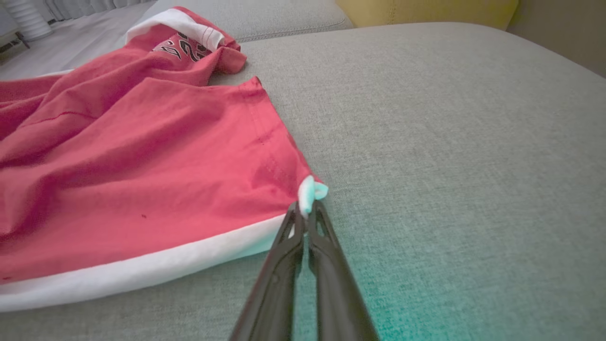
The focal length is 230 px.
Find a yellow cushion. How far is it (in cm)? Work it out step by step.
Location: (369, 12)
Edges: (347, 14), (512, 14)
Size in pixels = 512 - 347 = 165 px
Physical size: about 34.0 cm
Depth = focal length * physical size / size in pixels = 230 * 34.0 / 165 = 47.4 cm
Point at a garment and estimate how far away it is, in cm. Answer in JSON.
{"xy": [154, 171], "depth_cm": 14.1}
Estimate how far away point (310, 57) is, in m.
0.248
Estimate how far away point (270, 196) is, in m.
0.119
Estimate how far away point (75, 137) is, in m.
0.149
